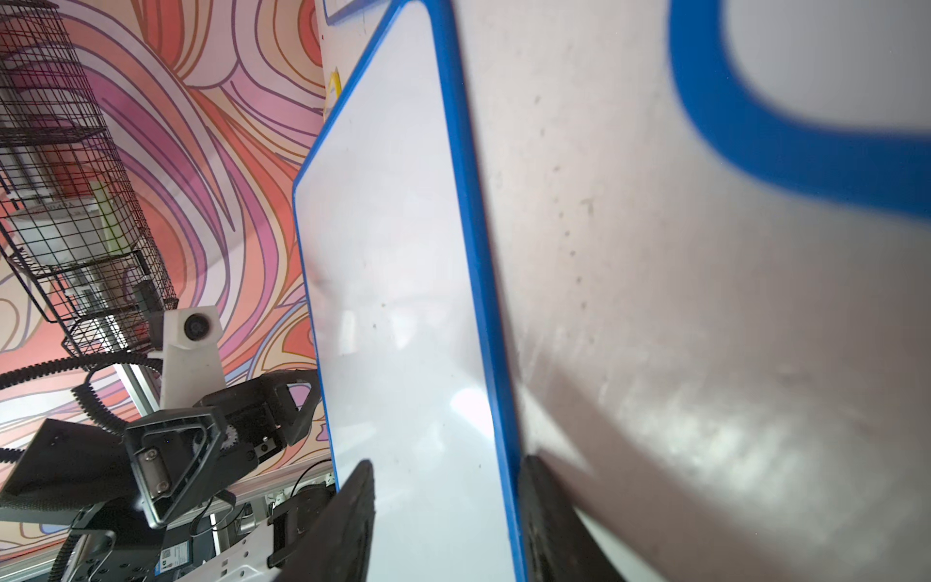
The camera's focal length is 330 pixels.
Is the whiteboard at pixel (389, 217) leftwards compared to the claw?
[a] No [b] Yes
b

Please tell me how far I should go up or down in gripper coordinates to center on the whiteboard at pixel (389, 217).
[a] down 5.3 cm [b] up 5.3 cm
b

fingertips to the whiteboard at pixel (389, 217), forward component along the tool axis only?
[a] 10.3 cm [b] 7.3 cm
b

